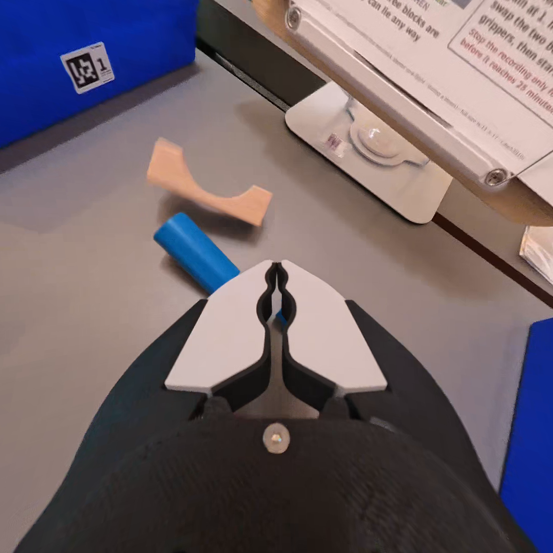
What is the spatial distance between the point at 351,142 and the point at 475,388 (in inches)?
12.04

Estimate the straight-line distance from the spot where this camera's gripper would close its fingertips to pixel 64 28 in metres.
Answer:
0.244

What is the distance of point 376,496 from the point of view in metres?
0.042

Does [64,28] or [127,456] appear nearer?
[127,456]

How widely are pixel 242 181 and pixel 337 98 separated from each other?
21.8cm

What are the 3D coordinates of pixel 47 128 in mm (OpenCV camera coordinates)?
(-208, -134, 210)

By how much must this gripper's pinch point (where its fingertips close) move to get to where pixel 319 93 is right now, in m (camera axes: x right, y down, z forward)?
(0.061, -0.251, 0.182)

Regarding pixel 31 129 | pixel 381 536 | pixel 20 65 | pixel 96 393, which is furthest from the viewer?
pixel 31 129

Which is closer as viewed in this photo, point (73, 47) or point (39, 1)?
point (39, 1)

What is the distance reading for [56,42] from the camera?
0.177 m

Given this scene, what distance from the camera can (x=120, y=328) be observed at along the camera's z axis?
6.54 inches

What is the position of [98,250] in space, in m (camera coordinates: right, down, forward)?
(-0.140, -0.021, 0.182)

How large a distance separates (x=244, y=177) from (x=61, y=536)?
10.00 inches

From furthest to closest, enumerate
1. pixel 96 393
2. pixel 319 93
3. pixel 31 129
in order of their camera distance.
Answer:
pixel 319 93
pixel 31 129
pixel 96 393

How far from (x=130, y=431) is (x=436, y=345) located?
10.09 inches

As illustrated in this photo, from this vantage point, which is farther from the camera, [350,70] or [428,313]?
[428,313]

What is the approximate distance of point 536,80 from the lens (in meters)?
0.147

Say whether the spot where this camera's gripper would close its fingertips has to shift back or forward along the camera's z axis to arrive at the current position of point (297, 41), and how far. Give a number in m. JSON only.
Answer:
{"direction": "forward", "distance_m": 0.047}

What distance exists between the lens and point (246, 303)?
0.307ft

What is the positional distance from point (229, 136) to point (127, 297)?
20.2 centimetres

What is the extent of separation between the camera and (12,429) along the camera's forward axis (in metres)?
0.134

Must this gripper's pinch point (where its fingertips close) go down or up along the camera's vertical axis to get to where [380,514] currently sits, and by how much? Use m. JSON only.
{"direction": "down", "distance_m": 0.049}

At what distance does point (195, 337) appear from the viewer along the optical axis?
0.258 ft

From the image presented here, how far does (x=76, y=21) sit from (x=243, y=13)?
302 millimetres

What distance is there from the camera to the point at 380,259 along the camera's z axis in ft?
0.812

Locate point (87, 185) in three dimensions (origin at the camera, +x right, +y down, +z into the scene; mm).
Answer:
(-163, -78, 199)

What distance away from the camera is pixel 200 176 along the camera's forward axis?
232 millimetres
